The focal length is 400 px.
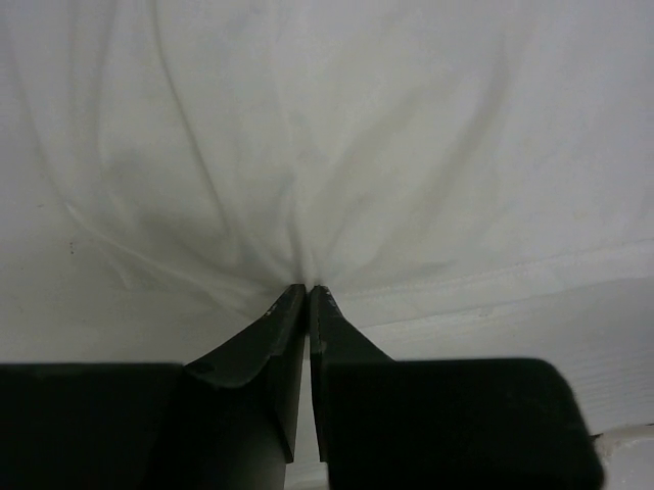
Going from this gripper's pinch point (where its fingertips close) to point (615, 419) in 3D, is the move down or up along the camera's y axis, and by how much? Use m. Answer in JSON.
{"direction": "down", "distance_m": 0.068}

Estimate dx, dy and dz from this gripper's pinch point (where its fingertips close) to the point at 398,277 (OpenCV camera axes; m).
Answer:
(0.037, -0.006, 0.014)

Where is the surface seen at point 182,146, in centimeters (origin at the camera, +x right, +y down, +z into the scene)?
(-4.9, -3.7, 14.0)

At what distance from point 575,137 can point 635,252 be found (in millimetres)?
63

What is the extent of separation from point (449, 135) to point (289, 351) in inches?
4.13

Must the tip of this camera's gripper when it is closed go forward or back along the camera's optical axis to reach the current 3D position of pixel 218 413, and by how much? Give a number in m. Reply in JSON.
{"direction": "back", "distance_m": 0.103}

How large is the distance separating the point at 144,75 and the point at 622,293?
0.219 meters

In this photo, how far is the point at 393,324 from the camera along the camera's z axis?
16.8 cm

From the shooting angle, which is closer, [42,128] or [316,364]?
[316,364]

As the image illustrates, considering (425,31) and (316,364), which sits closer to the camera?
(316,364)

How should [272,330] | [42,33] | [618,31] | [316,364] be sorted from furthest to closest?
1. [618,31]
2. [42,33]
3. [272,330]
4. [316,364]

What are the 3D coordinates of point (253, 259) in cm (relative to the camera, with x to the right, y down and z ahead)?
(-2.5, 0.4, 15.4)

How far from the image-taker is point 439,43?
0.145 m

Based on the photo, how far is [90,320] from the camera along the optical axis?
5.90 inches

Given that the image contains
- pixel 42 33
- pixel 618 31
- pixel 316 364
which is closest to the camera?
pixel 316 364

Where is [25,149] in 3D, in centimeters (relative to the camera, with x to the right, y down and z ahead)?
(-10.0, -3.4, 13.4)

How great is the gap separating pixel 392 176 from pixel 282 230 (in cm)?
4.7

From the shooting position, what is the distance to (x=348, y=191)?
0.152m

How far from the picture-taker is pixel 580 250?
6.81 inches

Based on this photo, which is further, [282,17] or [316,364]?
[282,17]

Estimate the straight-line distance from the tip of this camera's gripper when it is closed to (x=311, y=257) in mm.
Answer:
15

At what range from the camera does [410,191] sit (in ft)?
0.511

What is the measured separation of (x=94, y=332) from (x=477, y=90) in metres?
0.173

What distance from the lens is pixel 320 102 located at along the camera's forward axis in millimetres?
143

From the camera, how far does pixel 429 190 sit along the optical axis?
157mm

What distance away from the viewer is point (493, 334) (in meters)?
0.176

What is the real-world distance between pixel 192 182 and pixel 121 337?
67 millimetres
